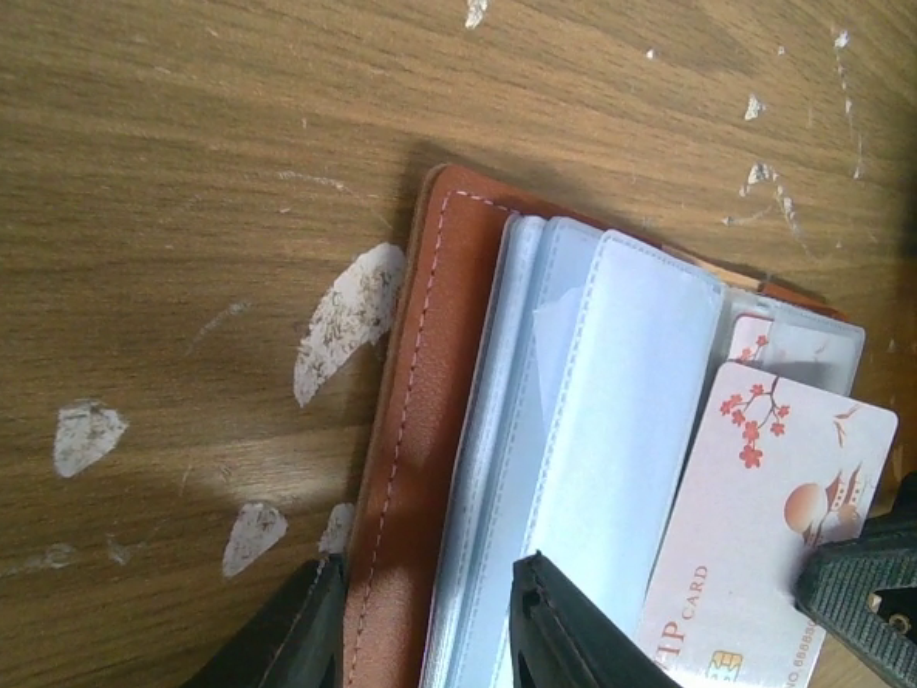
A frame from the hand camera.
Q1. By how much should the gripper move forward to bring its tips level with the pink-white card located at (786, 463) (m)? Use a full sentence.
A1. The approach-axis offset between the TCP and the pink-white card located at (786, 463) is 0.051m.

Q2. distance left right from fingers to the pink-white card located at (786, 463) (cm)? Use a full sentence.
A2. The TCP must translate sideways to align with the pink-white card located at (786, 463), by 8.7cm right.

